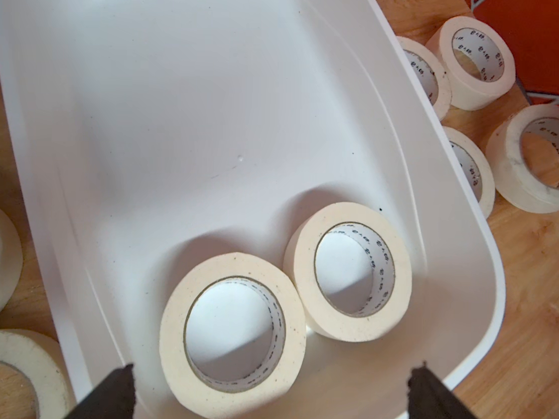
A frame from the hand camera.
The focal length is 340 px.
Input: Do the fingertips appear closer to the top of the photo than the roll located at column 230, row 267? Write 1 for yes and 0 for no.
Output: 0.
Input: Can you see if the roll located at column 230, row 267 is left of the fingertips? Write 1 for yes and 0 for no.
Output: 1
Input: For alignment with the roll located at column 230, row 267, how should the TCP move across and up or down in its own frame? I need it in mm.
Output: 28mm left; 88mm down.
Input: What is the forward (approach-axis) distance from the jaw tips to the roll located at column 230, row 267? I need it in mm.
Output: 158mm.
